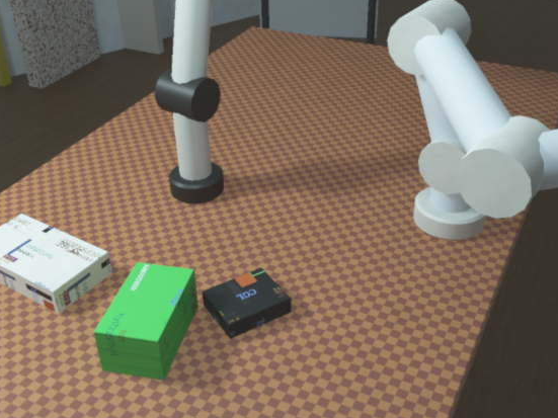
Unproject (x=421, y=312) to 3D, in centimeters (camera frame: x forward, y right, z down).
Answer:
(88.1, 18.0, 13.0)

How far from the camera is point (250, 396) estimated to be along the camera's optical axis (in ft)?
2.538

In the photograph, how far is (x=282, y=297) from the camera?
2.860ft

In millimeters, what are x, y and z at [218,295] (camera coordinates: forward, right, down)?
(877, -77, 109)

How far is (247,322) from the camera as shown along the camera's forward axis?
2.784 ft

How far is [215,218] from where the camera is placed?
1.063 metres

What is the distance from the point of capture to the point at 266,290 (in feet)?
2.893

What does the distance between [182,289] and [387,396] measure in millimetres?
265

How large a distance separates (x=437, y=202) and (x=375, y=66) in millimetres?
617

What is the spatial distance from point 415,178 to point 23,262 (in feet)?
2.029

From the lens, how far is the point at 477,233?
100.7 centimetres

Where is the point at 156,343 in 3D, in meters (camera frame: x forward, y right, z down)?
(0.762, -0.134, 0.147)

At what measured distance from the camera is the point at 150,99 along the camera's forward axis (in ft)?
4.659

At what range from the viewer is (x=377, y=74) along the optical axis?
150.2cm

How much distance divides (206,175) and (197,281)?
0.216m

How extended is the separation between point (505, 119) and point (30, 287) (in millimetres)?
616

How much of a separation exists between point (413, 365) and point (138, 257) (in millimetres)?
413

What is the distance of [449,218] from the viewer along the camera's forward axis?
3.246 feet
